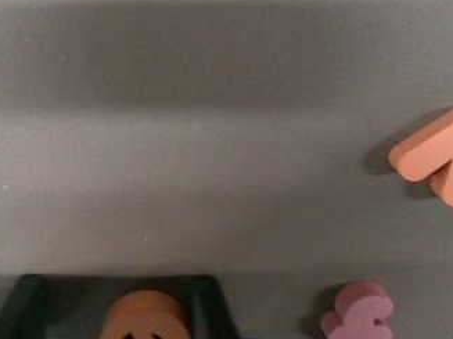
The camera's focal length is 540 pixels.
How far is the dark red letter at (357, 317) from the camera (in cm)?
14.5
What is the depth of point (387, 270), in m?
0.150
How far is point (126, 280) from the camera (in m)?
0.152
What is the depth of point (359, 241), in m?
0.148
